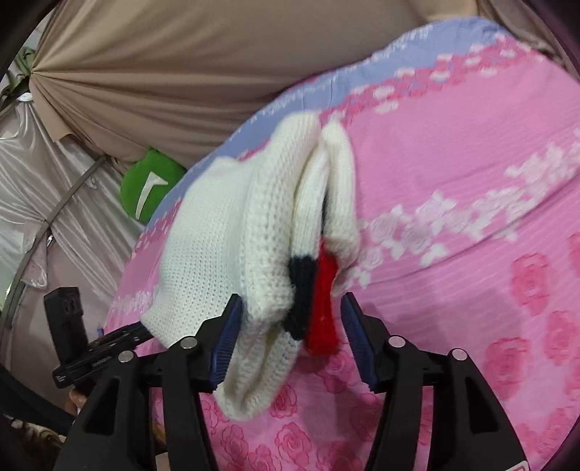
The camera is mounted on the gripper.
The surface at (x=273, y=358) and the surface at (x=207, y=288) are 63 mm apart.
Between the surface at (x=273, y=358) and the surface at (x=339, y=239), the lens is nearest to the surface at (x=273, y=358).
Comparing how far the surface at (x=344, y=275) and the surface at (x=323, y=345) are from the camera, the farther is the surface at (x=344, y=275).
